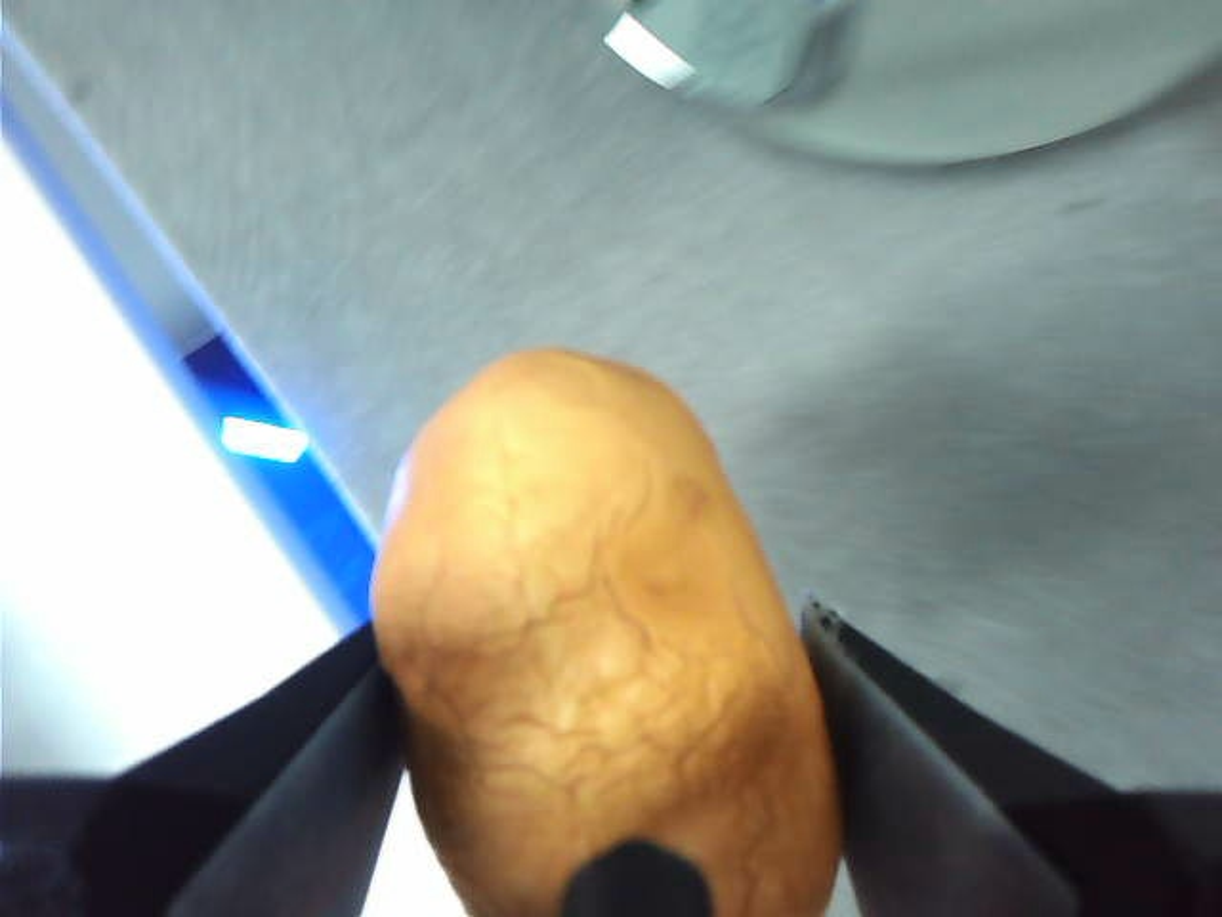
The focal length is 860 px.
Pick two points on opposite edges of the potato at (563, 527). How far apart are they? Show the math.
Real size ≈ 6.0 cm
Edge pixels: (521, 352), (639, 837)
Apparent size = √((639 - 521)² + (837 - 352)²) = 499 px
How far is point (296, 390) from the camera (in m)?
0.287
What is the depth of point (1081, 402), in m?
0.291
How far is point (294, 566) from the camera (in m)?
0.291
